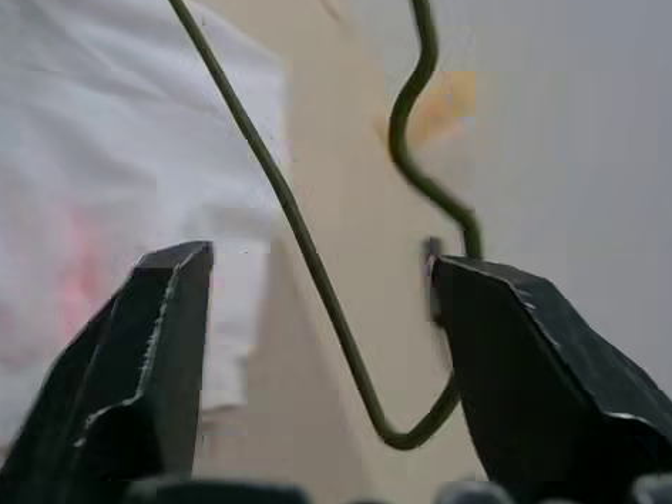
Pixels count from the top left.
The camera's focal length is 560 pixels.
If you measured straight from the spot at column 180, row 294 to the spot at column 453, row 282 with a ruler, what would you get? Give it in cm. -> It's about 4.7cm.
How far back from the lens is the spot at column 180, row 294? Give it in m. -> 0.076m or so.
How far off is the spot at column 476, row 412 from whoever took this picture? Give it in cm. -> Its depth is about 8.7cm.
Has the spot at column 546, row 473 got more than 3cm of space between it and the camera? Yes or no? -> yes
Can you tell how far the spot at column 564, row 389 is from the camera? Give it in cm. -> It's about 6.6cm away.
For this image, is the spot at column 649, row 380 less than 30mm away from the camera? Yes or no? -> no
